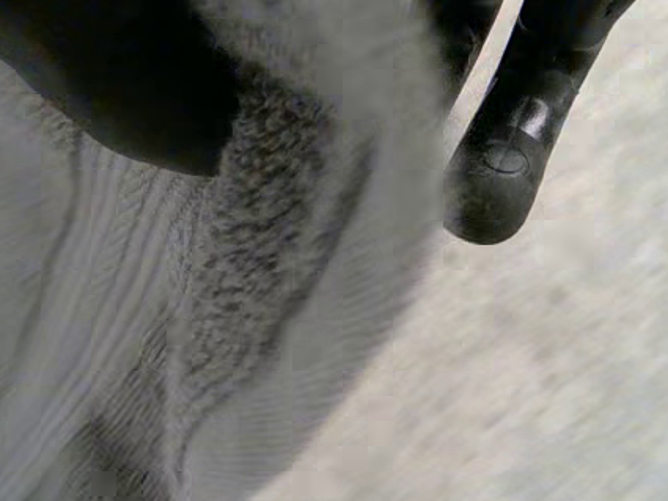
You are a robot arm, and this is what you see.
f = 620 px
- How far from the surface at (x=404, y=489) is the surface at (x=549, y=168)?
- 32.8 centimetres
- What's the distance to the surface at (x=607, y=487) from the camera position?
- 57.4 centimetres
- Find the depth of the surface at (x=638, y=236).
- 60.7 centimetres
